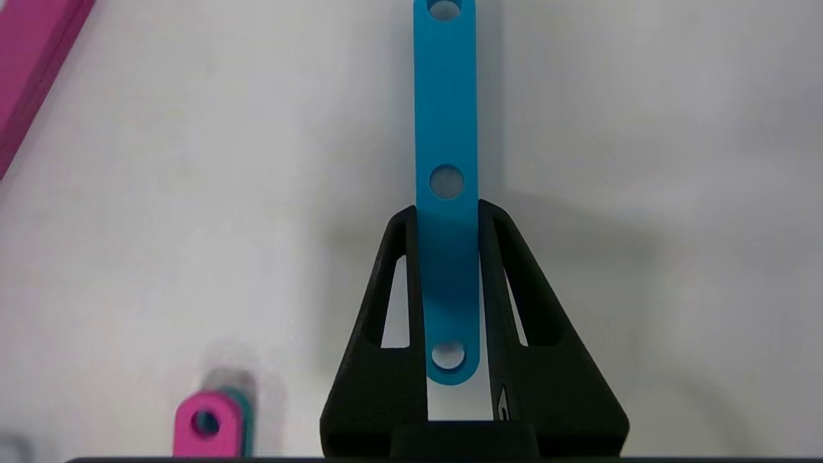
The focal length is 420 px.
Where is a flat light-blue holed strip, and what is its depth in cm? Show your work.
Pixel: (447, 129)
Edges: (416, 193), (477, 192)
Span in the image = √((477 - 416)² + (193 - 192)²) = 61 px
Physical span ≈ 1.8 cm
Distance from the camera = focal length × physical span / span in the image = 420 × 1.8 / 61 = 12.4 cm
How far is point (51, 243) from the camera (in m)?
0.139
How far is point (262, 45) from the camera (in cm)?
13.4
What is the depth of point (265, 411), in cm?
13.7
